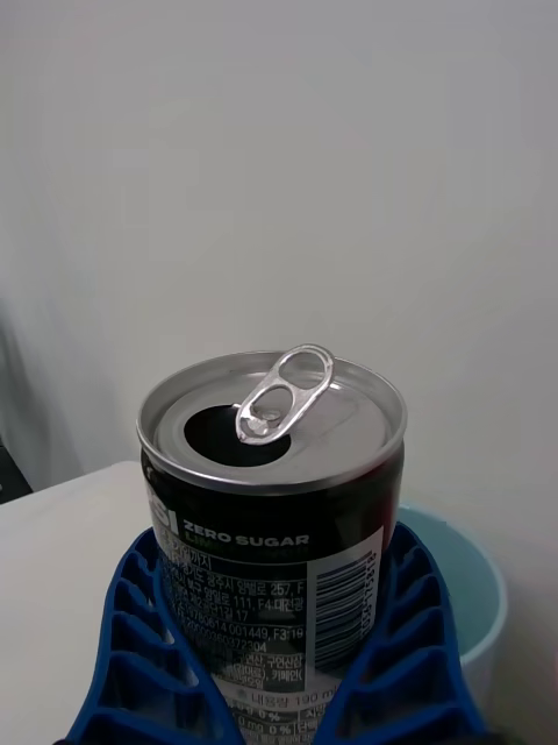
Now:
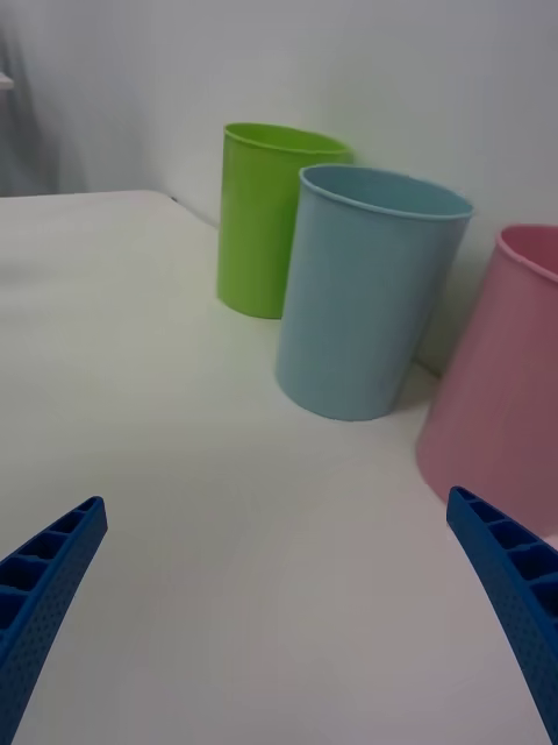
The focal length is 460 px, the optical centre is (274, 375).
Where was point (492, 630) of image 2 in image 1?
out of view
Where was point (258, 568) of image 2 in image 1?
out of view
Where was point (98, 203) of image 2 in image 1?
[67, 499]
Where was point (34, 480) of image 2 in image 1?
out of view
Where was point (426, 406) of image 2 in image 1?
out of view
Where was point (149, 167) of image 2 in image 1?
[124, 437]
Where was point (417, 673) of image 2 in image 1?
out of view
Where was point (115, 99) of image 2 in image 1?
[87, 375]
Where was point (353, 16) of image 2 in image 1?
[288, 318]
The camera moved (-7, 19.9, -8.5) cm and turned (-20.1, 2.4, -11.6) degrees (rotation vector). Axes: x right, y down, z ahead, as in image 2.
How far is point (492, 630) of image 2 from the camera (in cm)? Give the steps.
Match in image 1: out of view, so can't triangulate
Depth ≈ 32.3 cm
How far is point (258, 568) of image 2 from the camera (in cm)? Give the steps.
Match in image 1: out of view, so can't triangulate
Depth ≈ 33.7 cm
